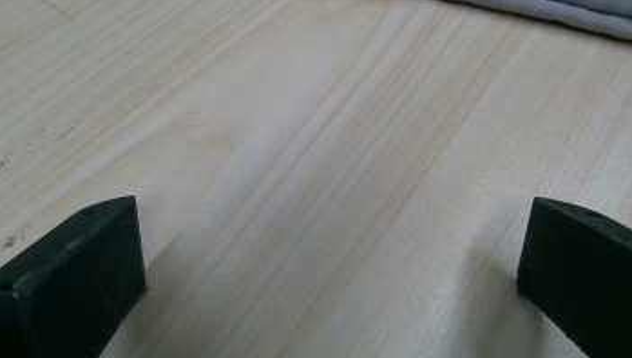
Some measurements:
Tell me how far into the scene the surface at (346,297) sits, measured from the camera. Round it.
Depth: 9 centimeters.
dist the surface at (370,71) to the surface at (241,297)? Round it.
Estimated: 8 centimeters.
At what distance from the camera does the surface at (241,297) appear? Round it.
9 centimeters or so.
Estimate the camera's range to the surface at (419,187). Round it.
It's roughly 11 centimeters from the lens.
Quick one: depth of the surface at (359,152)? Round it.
It's 11 centimeters away.
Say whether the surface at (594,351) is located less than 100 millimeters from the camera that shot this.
yes
